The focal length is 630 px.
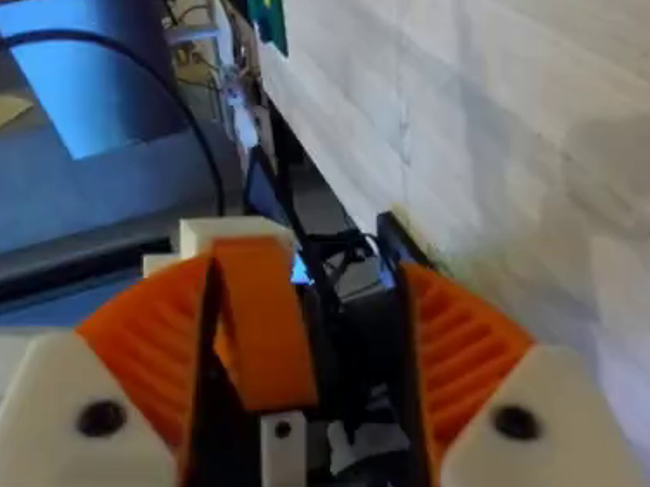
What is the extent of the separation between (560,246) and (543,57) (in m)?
0.084

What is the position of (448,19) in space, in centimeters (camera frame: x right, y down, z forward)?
(6.4, -11.7, 33.5)

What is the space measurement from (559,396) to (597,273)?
0.469 ft

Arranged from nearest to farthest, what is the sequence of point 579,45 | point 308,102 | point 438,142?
point 579,45, point 438,142, point 308,102

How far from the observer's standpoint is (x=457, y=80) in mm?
344

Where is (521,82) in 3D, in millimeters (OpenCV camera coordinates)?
(88, -73, 290)

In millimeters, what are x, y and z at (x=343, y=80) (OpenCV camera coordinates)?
(14, -134, 520)

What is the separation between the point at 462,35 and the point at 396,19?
0.078 metres

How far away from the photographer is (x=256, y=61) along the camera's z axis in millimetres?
824

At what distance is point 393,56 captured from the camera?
41.4 cm

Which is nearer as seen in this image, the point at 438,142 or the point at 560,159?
the point at 560,159

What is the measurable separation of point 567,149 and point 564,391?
0.150m

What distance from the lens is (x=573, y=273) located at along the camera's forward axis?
29.2 cm

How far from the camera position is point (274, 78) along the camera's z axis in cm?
76.2

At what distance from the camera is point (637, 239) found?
24.7 centimetres

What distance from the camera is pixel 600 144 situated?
0.252 m

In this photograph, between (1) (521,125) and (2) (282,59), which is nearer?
(1) (521,125)

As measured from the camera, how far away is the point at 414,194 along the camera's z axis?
0.445m

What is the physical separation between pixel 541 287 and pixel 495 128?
0.083 m

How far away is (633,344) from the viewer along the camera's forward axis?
26.6 cm

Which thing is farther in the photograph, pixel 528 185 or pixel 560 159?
pixel 528 185

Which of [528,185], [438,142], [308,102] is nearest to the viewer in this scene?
[528,185]
